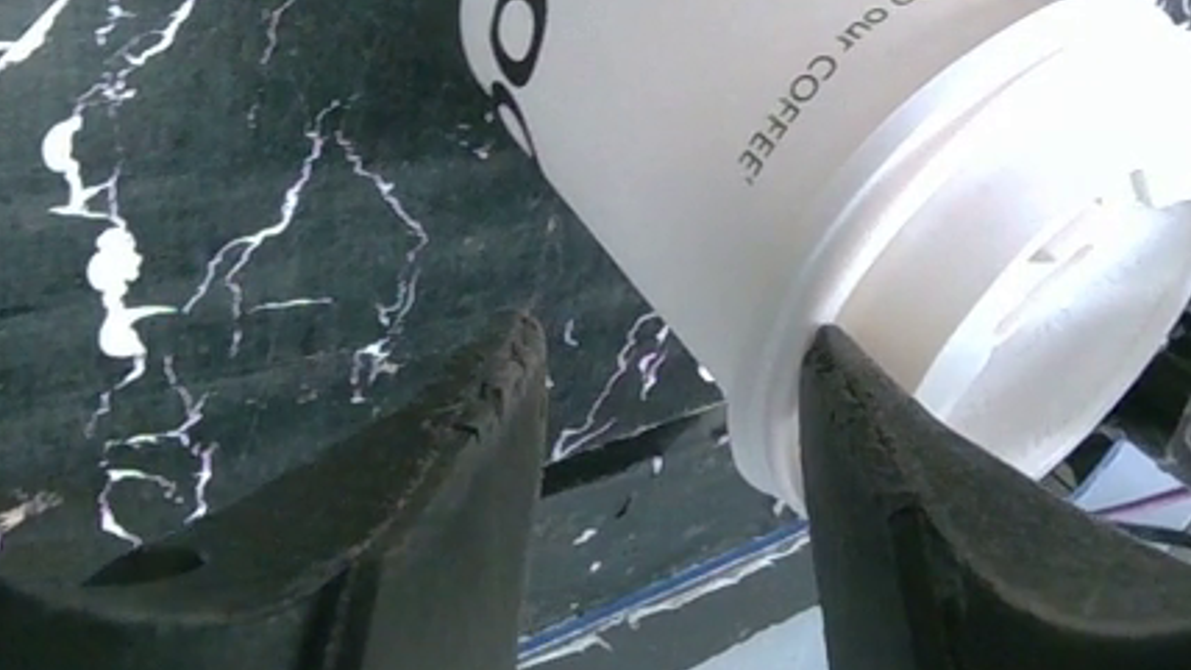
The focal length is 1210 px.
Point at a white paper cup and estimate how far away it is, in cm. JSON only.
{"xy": [883, 145], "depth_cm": 14.4}
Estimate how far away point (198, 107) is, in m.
0.205
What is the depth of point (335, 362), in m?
0.256
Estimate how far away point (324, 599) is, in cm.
6.2
